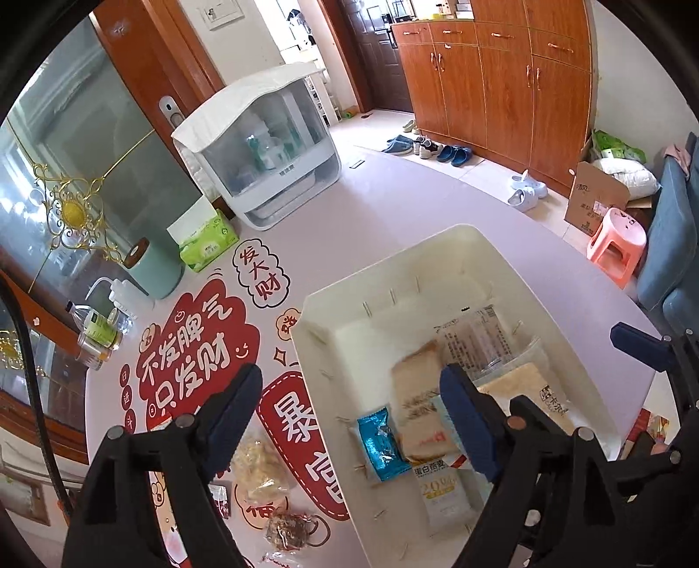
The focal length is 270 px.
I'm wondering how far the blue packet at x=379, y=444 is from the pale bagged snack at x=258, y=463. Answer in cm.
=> Looks like 14.8 cm.
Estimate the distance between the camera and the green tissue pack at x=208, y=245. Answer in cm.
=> Depth: 52.3 cm.
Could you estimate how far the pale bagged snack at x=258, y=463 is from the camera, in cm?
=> Maybe 26.4 cm.
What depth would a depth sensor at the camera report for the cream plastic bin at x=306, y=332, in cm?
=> Its depth is about 31.6 cm.
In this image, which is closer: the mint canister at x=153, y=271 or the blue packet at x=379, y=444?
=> The blue packet, I think.
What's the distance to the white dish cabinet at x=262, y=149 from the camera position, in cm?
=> Depth: 43.6 cm.
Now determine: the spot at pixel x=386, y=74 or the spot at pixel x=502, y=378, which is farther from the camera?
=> the spot at pixel x=386, y=74
